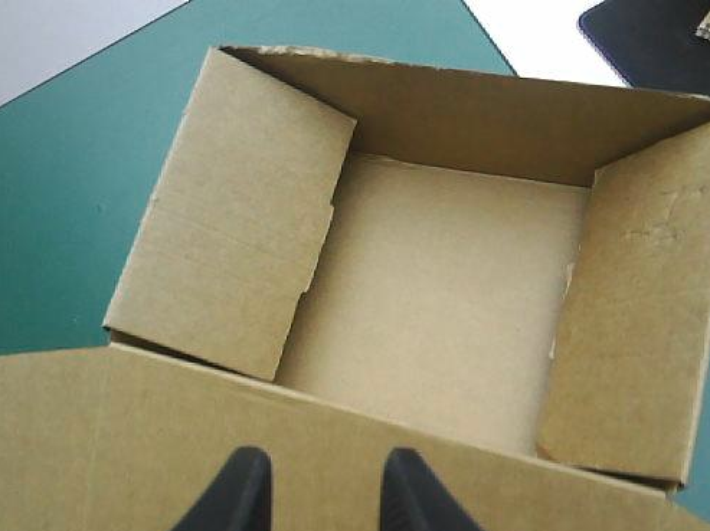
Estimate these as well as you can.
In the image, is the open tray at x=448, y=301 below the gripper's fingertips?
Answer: No.
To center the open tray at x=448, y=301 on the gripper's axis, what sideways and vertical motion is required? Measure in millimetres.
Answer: You'd move 78 millimetres to the right and 74 millimetres down.
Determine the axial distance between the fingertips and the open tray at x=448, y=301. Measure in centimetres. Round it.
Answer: Still 30 centimetres.
